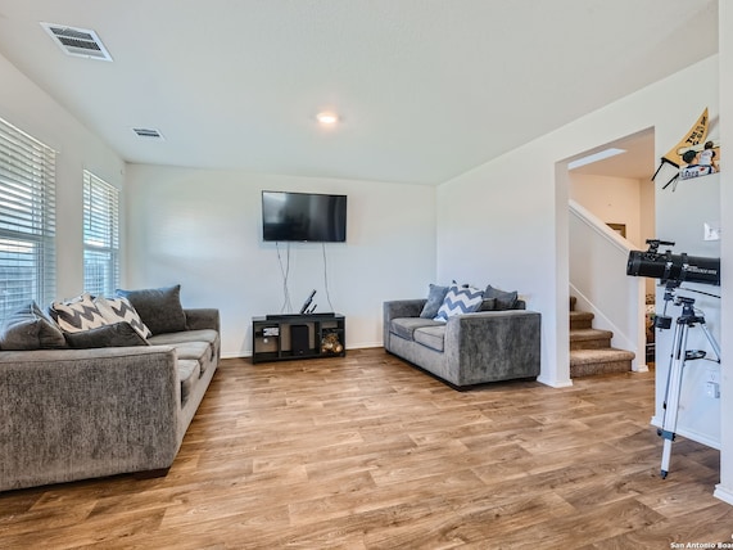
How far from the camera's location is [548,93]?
249 centimetres

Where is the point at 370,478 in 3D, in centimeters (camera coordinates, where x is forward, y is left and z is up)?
(184, -2, -104)

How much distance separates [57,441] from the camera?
1.75 metres

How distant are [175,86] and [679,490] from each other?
3.72m

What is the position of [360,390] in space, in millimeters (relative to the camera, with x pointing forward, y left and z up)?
(3236, 51, -1031)

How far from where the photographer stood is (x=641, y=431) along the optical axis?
2.31m

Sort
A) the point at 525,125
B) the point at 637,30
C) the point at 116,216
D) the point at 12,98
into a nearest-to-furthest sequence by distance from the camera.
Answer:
the point at 637,30 < the point at 12,98 < the point at 525,125 < the point at 116,216

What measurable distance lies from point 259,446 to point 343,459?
1.78 ft

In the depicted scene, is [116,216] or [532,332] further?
[116,216]

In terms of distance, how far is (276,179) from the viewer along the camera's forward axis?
4.70 metres

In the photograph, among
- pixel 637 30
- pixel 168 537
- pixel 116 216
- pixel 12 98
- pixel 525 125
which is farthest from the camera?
pixel 116 216

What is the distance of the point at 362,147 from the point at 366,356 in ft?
8.09

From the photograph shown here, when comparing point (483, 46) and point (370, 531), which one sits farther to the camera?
point (483, 46)

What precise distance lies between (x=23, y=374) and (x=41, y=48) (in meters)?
1.79

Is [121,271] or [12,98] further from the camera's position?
[121,271]

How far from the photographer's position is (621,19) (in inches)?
68.8

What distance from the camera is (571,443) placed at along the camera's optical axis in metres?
2.16

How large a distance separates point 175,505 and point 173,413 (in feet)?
1.39

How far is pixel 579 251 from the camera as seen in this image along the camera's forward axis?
4476mm

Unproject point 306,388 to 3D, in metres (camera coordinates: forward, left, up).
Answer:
(3.30, 0.54, -1.03)

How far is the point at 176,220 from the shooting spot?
4.41 m

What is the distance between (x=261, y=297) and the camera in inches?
184

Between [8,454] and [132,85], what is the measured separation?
7.33 ft
